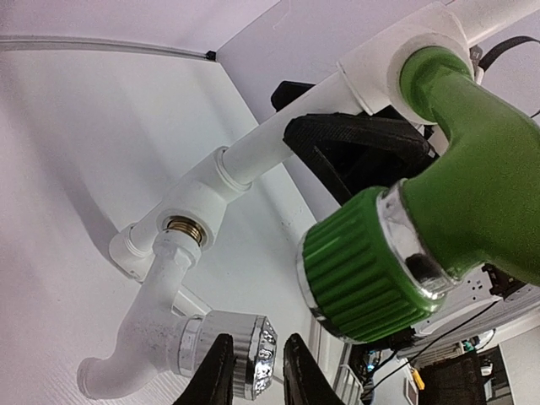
Could you figure out which of pixel (101,351) and pixel (320,282) is farther away?
Answer:
pixel (101,351)
Could you figure out which of the white tee near (375,67) and the brass-lined tee outlet near (187,228) is farther away?
Answer:
the brass-lined tee outlet
Could you figure out which of the green faucet near (455,186) and pixel (234,176) is farther away?
Answer:
pixel (234,176)
Could you figure out which of the white faucet near (144,337) and pixel (35,126) is farther away?
Answer:
pixel (35,126)
Could you figure out which of pixel (68,108) and pixel (276,380) is farther away?
Answer:
pixel (276,380)
need distance the brass-lined tee outlet near (187,228) to the white tee near (375,67)
Use meters.
Answer:
roughly 0.125 m
Camera distance of pixel (209,240) (meters)?
Answer:
roughly 0.164 m
